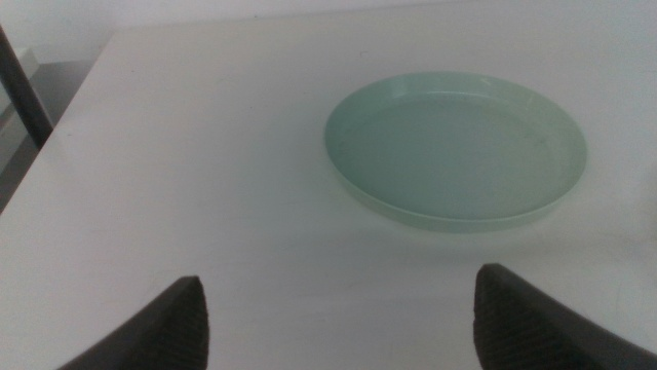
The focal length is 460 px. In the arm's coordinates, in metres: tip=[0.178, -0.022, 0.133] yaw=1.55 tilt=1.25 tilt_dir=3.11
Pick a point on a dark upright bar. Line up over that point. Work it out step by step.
Dark upright bar: at (21, 93)
Where the gripper would land: below the picture
Offset right in the picture ≈ -0.254 m
Offset up in the picture ≈ 0.276 m
Picture right, in the arm's axes = (cos(yaw), sin(yaw)) = (cos(1.55), sin(1.55)) = (0.021, 1.000)
Picture up, in the arm's axes = (-sin(yaw), cos(yaw)) = (-1.000, 0.021)
Move = offset right * picture right + offset up * picture up = -0.254 * (0.021, 1.000) + 0.276 * (-1.000, 0.021) = (-0.281, -0.248) m
New position = tip + move = (0.178, -0.022) + (-0.281, -0.248) = (-0.103, -0.270) m
Distance to move = sqrt((-0.281)^2 + (-0.248)^2) = 0.375 m
Lined up before moving (within 0.02 m)? 0.375 >= 0.02, so no
